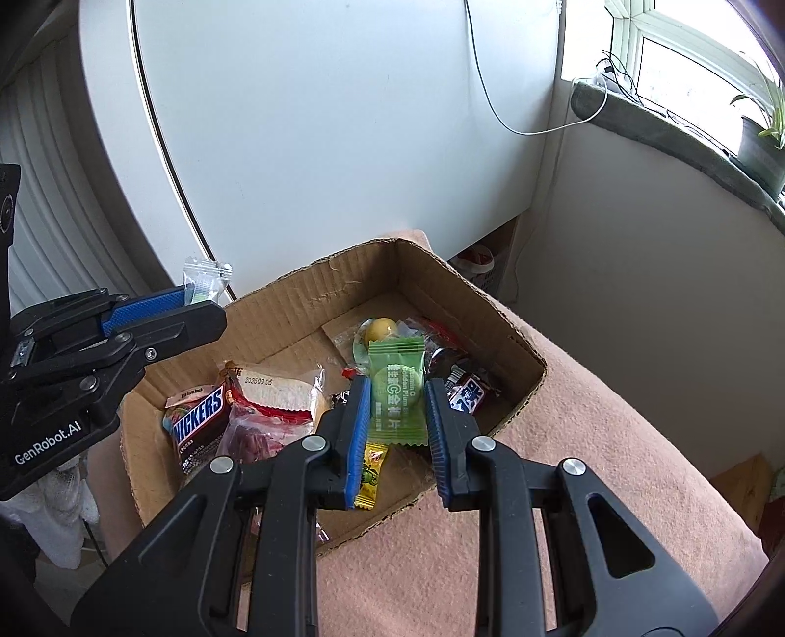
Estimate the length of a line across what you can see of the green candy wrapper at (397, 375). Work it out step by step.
Physical size ≈ 4.5 cm
Edges: (397, 338), (397, 443)
Apparent size = 443 − 338 = 105 px
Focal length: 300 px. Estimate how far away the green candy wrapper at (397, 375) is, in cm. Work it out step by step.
Distance from the camera = focal length × physical size / apparent size = 300 × 4.5 / 105 = 12.9 cm
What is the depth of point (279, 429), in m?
0.124
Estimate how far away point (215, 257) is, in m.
0.230
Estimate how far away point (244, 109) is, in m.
0.171
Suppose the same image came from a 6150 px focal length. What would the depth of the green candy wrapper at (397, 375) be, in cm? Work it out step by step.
Distance from the camera = focal length × physical size / apparent size = 6150 × 4.5 / 105 = 263.6 cm
